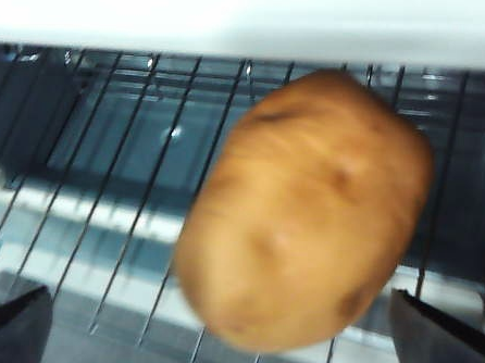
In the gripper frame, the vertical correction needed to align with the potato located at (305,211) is 2.8 centimeters up.
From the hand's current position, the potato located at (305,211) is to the right.
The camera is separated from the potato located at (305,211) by 11.9 centimeters.
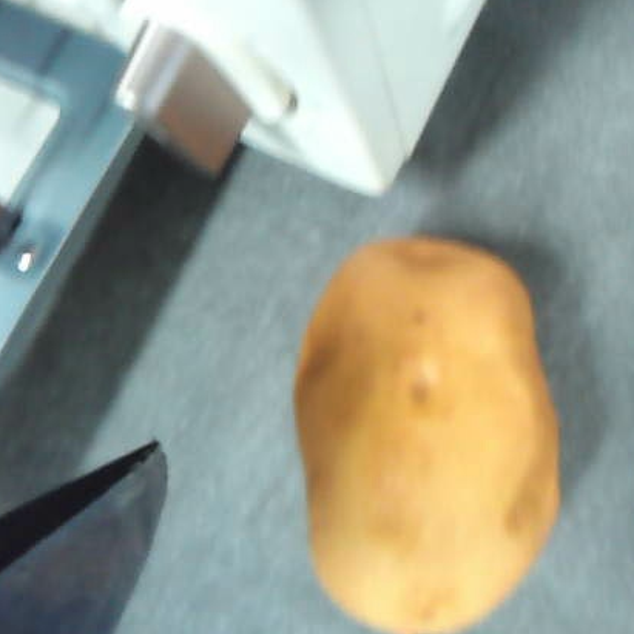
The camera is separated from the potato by 14.5 centimeters.
